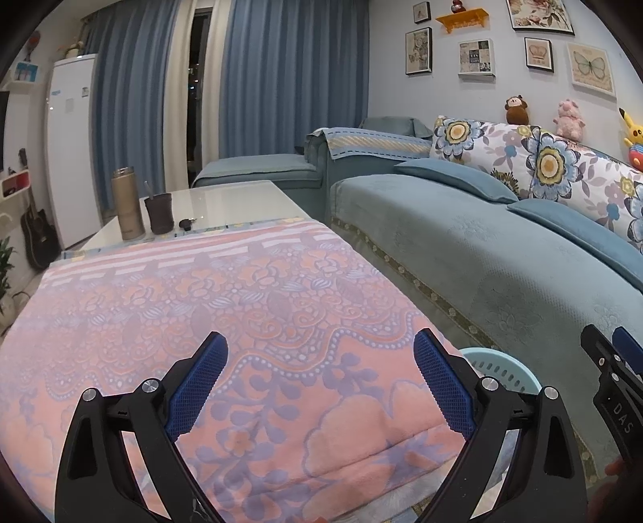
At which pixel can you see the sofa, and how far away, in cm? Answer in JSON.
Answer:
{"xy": [502, 258], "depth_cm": 45.3}

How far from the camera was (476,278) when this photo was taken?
1.707 feet

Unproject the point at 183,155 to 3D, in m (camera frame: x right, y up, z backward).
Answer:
(-1.310, 1.049, -1.927)

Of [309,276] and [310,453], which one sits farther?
[309,276]

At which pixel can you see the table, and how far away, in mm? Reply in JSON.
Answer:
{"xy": [225, 201], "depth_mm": 802}

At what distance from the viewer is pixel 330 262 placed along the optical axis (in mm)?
411

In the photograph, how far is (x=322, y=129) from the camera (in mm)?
1217

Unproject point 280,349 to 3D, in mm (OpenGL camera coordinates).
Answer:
(-43, -86, -244)

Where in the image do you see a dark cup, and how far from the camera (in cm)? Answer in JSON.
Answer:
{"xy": [160, 213], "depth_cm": 52.7}

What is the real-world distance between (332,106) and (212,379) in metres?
2.702

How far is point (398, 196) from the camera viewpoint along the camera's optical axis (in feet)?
2.698

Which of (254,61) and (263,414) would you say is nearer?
(263,414)

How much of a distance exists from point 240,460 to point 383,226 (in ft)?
2.766

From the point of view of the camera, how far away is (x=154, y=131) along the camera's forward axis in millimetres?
1670

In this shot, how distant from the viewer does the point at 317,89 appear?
204.5 cm

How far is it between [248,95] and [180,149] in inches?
32.16

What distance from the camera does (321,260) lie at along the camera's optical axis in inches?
16.28

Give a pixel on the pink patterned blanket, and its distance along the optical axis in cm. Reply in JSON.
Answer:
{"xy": [209, 314], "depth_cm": 28.6}

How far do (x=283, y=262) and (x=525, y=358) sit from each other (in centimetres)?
56.5

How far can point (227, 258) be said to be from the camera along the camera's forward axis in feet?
1.364

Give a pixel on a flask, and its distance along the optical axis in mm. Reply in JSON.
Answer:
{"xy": [127, 203], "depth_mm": 463}

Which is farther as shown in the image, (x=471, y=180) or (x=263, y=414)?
(x=471, y=180)
